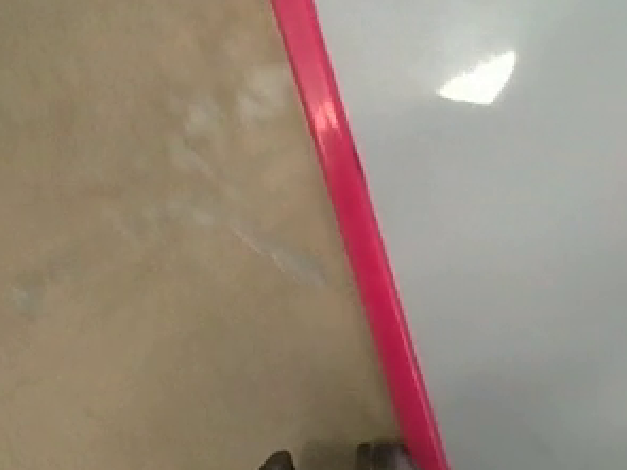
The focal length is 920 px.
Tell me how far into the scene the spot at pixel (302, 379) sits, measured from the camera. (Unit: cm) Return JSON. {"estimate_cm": 14.9}
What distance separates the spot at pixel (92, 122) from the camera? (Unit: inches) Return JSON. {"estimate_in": 5.8}
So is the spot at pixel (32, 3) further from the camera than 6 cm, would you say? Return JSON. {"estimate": true}
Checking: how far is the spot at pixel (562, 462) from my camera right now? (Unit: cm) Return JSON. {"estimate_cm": 14.0}
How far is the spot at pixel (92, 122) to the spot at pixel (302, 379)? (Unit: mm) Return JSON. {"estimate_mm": 53}
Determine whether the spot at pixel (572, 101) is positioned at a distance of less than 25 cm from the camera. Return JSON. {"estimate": true}
